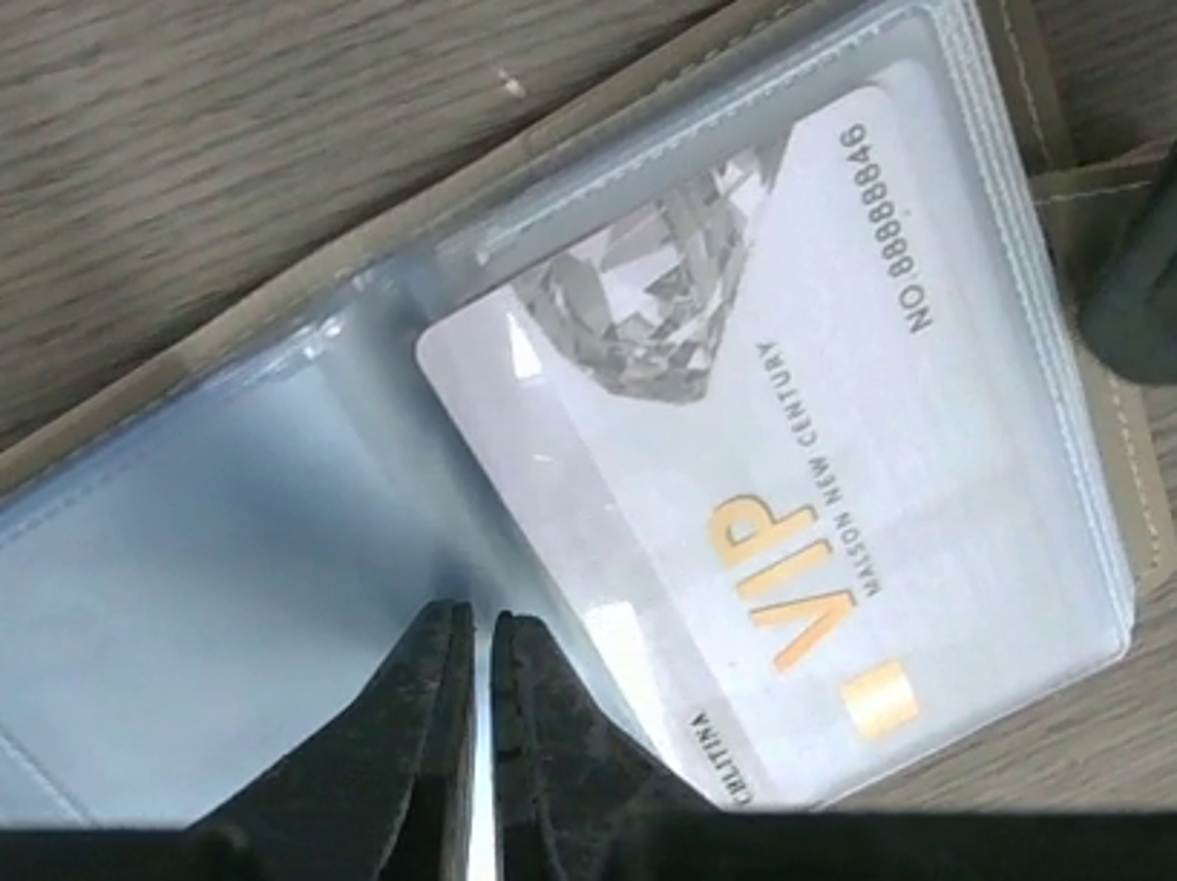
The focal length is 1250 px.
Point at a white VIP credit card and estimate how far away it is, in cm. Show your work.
Location: (764, 404)
Edge pixels: (567, 603), (1062, 328)
Apparent span = sqrt((1062 - 567)^2 + (603 - 328)^2) = 566 px
Actual span: about 6.5 cm
Depth = focal length * actual span / apparent span = 1250 * 6.5 / 566 = 14.4 cm
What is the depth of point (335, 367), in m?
0.130
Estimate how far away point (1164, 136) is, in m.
0.153
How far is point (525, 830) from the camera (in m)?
0.082
